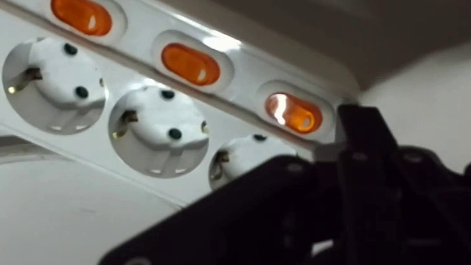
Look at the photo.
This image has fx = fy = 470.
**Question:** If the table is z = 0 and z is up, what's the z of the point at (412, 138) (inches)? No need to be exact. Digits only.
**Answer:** 0

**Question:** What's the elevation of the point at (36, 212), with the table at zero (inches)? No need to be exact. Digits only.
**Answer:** 0

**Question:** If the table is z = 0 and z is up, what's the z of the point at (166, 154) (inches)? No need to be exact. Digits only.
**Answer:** 1

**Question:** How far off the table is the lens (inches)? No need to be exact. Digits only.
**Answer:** 8

